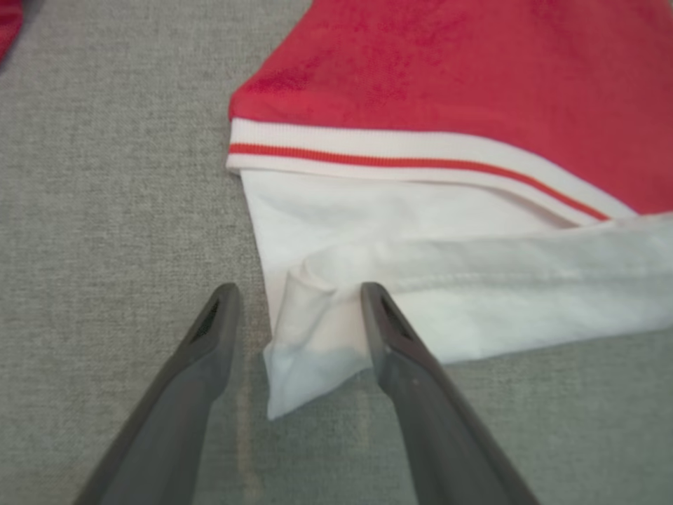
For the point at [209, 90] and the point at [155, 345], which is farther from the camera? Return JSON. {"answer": "point at [209, 90]"}
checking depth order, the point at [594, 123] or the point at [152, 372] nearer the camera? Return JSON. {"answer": "point at [152, 372]"}
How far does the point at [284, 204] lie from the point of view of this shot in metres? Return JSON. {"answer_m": 0.110}
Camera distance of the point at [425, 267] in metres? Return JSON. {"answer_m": 0.110}
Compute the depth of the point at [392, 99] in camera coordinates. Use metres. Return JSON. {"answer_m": 0.117}
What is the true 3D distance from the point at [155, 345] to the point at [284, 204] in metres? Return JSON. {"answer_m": 0.059}
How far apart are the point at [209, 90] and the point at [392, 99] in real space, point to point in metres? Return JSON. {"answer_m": 0.064}
